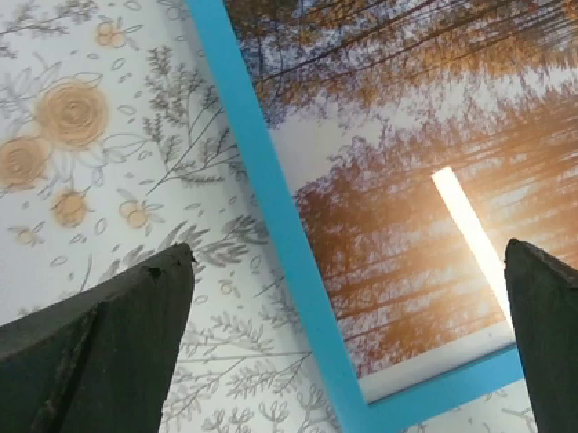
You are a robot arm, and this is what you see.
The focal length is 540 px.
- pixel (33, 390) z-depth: 8 cm
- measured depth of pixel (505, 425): 34 cm
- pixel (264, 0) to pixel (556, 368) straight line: 28 cm
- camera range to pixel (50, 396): 9 cm
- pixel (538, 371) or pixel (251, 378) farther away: pixel (251, 378)
